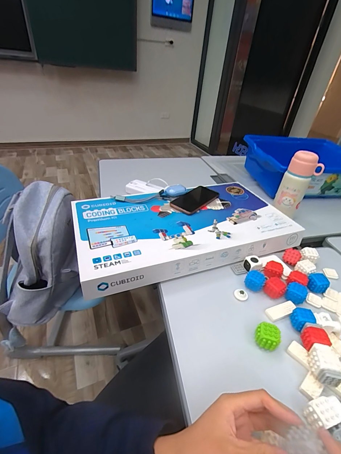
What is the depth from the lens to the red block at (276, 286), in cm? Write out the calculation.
Edge pixels: (263, 288), (286, 288)
Real span across the line of sight ≈ 4.8 cm
Span in the image = 286 - 263 = 23 px
Focal length ≈ 230 px
Depth = focal length × real span / span in the image = 230 × 4.8 / 23 = 48.0 cm
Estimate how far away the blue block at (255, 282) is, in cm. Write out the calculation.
Edge pixels: (255, 269), (255, 292)
Real span across the line of sight ≈ 4.8 cm
Span in the image = 292 - 269 = 23 px
Depth = focal length × real span / span in the image = 230 × 4.8 / 23 = 48.0 cm
